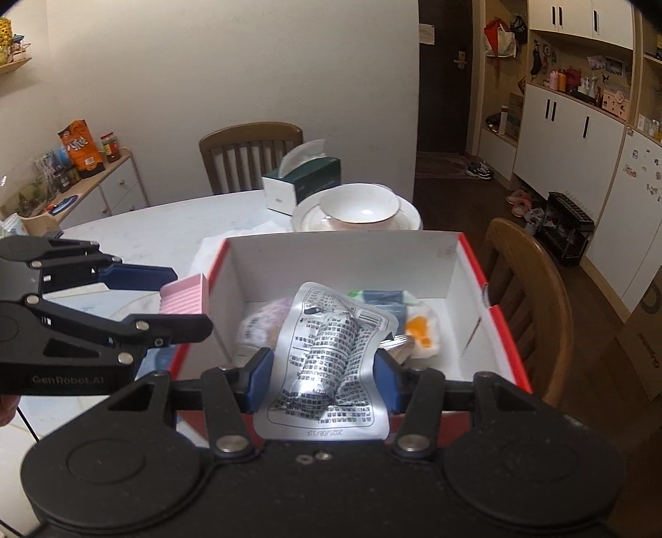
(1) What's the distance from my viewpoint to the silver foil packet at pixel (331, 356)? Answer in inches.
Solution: 5.8 in
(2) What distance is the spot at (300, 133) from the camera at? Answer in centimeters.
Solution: 106.0 cm
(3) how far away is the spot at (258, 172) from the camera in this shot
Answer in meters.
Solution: 1.262 m
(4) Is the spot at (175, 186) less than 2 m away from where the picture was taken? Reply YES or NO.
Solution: YES
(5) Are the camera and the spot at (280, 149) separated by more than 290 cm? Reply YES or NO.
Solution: NO
